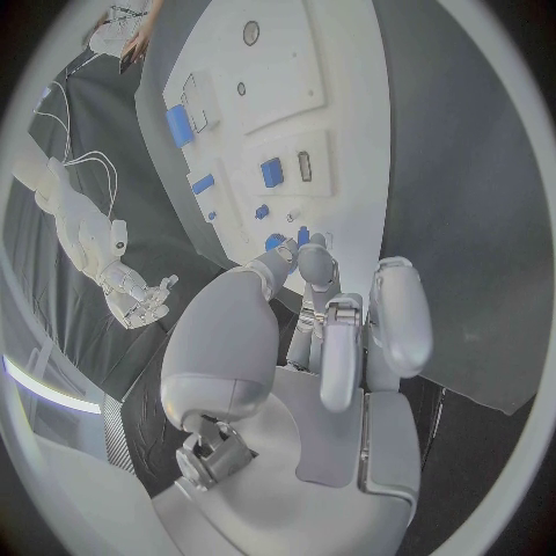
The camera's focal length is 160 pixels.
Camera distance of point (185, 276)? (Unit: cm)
approximately 122.9 cm
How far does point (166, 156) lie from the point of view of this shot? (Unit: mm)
approximately 353 mm
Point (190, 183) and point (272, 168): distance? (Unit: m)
approximately 0.272 m
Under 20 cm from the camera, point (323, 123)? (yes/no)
yes
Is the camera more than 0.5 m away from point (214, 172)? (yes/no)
no
